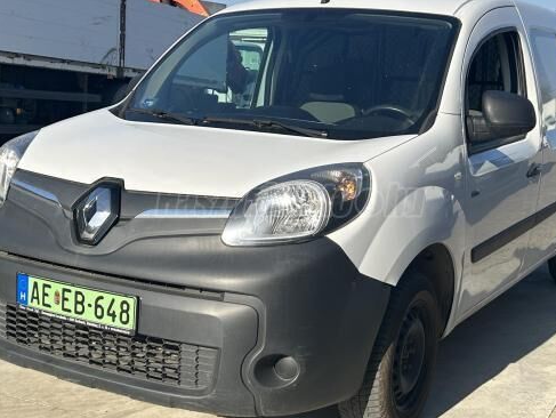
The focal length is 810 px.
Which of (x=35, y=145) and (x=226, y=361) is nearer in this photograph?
(x=226, y=361)

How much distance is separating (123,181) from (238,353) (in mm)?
753

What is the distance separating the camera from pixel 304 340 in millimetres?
2705

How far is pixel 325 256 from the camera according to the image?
270cm

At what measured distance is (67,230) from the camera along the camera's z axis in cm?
290

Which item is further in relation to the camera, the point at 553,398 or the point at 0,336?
the point at 553,398

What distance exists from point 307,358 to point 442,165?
3.46 ft

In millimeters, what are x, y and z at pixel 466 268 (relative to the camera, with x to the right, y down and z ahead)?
(830, 264, 3569)

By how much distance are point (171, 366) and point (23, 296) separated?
638 mm

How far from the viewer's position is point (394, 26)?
3.83 meters

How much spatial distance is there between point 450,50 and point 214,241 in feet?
5.18

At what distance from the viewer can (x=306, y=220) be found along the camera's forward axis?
2755mm

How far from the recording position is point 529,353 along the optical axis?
14.7ft

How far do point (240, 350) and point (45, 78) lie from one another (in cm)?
951

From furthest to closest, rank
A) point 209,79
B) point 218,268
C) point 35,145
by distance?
point 209,79, point 35,145, point 218,268

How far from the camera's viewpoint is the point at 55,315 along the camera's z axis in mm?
2935

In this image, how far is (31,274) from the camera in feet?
9.67

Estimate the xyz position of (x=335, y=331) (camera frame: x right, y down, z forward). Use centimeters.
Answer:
(19, 41, 274)

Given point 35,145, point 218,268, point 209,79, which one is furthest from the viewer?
point 209,79

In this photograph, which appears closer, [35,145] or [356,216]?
[356,216]

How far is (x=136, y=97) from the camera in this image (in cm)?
406

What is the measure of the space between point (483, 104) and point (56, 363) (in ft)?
6.87

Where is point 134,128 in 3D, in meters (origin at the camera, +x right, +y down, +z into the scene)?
(-0.62, -0.35, 3.52)
